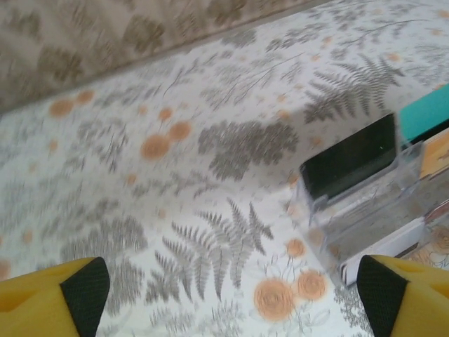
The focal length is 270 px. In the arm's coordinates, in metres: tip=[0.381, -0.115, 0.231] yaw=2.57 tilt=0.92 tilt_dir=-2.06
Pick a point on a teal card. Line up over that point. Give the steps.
Teal card: pixel (428, 112)
Where the gripper would land: (252, 294)
Error right in the picture ≈ 0.160 m
Error up in the picture ≈ 0.135 m
Picture right, in the arm's axes = (cos(yaw), sin(yaw)) = (cos(2.57), sin(2.57)) = (-0.841, 0.541)
Picture up, in the arm's axes = (-sin(yaw), cos(yaw)) = (-0.541, -0.841)
Move = error right × picture right + error up × picture up = 0.160 × (-0.841, 0.541) + 0.135 × (-0.541, -0.841) = (-0.208, -0.027) m
Target = tip + move = (0.381, -0.115) + (-0.208, -0.027) = (0.173, -0.142) m
Distance to move = √((-0.208)² + (-0.027)²) = 0.210 m
Already lined up (within 0.02 m)? 0.210 ≥ 0.02, so no
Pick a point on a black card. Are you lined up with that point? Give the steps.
Black card: pixel (349, 164)
Where the gripper would land: (252, 294)
Error right in the picture ≈ 0.086 m
Error up in the picture ≈ 0.091 m
Picture right, in the arm's axes = (cos(yaw), sin(yaw)) = (cos(2.57), sin(2.57)) = (-0.841, 0.541)
Picture up, in the arm's axes = (-sin(yaw), cos(yaw)) = (-0.541, -0.841)
Move = error right × picture right + error up × picture up = 0.086 × (-0.841, 0.541) + 0.091 × (-0.541, -0.841) = (-0.122, -0.030) m
Target = tip + move = (0.381, -0.115) + (-0.122, -0.030) = (0.259, -0.145) m
Distance to move = √((-0.122)² + (-0.030)²) = 0.126 m
Lined up (within 0.02 m)? 0.126 ≥ 0.02, so no
